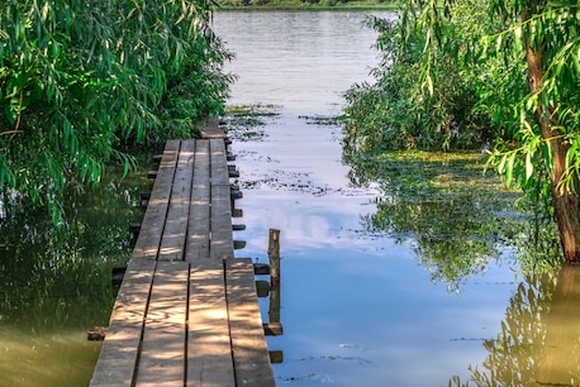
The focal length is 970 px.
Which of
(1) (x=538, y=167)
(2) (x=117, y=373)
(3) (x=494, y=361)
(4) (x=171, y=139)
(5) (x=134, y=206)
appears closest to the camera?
(2) (x=117, y=373)

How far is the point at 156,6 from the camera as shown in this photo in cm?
912

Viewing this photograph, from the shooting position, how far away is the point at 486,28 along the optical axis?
13414mm

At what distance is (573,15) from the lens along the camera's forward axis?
7302mm

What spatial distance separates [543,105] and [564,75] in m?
0.69

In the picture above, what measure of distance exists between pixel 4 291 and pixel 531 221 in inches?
246

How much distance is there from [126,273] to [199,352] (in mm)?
2108

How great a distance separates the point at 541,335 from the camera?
8.20 m

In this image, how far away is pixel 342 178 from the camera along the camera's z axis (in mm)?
15140

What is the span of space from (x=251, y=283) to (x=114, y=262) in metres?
2.70

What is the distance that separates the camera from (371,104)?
18.1 meters

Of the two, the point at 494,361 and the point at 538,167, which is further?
the point at 538,167

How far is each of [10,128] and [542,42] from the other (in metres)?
4.56

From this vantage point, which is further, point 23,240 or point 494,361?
point 23,240

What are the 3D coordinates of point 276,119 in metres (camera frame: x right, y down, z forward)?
(-0.32, -1.78, 23.32)

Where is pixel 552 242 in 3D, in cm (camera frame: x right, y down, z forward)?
(291, 54, 1084)

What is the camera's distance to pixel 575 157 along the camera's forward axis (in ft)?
28.0

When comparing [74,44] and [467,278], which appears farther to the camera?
[467,278]

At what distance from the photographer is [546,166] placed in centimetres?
848

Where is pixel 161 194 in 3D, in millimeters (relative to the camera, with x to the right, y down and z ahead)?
(-1512, 7, 11448)

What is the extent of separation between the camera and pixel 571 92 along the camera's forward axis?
7652mm

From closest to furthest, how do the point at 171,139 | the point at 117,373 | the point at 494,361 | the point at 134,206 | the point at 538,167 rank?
the point at 117,373 < the point at 494,361 < the point at 538,167 < the point at 134,206 < the point at 171,139

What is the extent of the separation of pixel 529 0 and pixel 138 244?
4181mm
